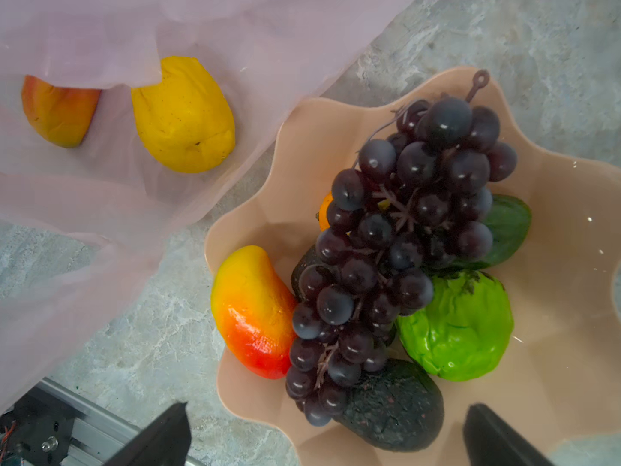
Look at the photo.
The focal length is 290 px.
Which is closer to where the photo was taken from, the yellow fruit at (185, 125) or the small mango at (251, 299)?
The small mango.
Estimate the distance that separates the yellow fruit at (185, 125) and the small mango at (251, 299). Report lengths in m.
0.128 m.
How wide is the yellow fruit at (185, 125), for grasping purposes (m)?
0.066 m.
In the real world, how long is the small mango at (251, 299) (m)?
0.072 m.
